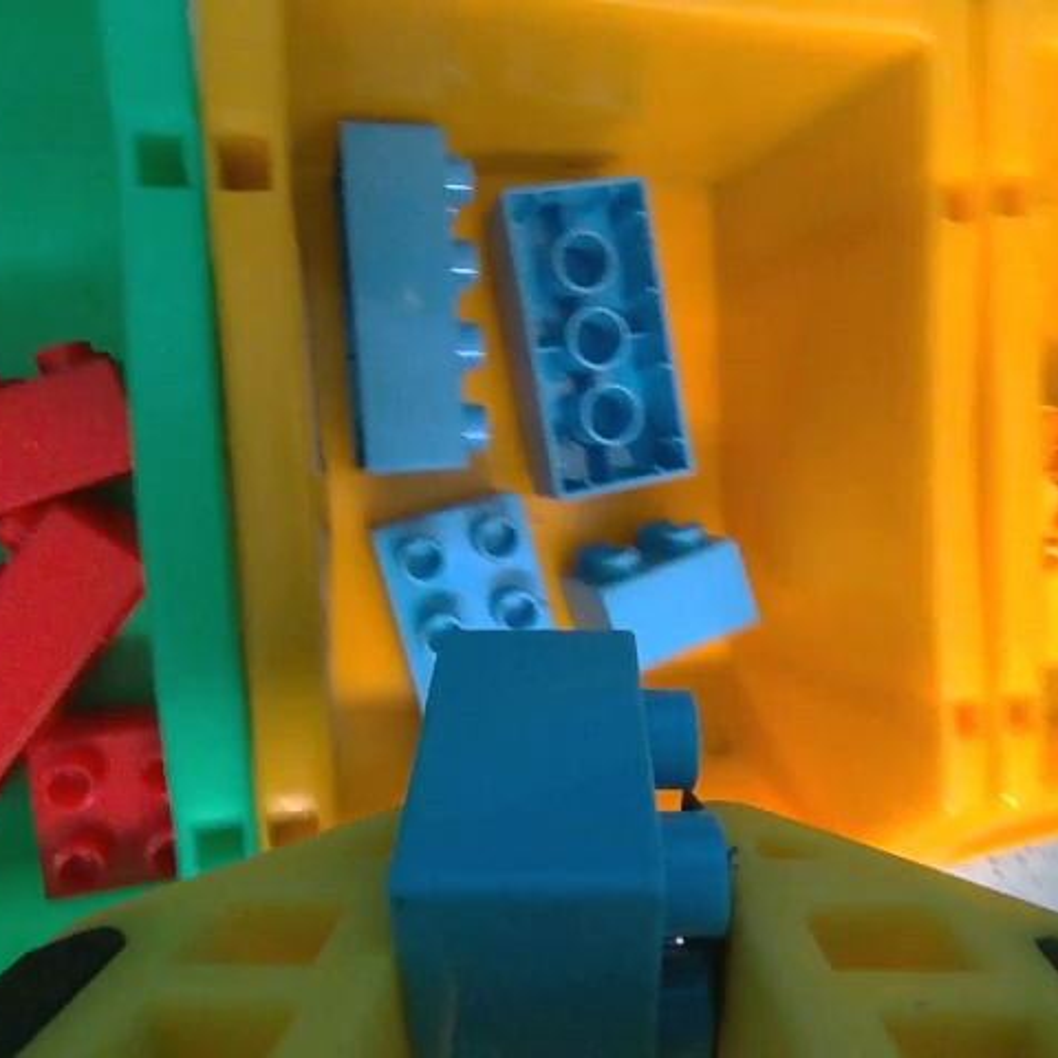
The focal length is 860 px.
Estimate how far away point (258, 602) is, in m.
0.112
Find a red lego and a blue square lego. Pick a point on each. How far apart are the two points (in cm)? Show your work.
Red lego: pixel (5, 446), depth ≈ 14.0 cm
Blue square lego: pixel (461, 567), depth ≈ 17.5 cm
Gap in the image plane ≈ 7.4 cm
Depth gap = 17.5 - 14.0 = 3.5 cm
Distance = sqrt(gap in the image plane^2 + depth gap^2) = sqrt(7.4^2 + 3.5^2) = 8.2 cm
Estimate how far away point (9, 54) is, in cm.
12.9
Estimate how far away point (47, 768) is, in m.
0.157
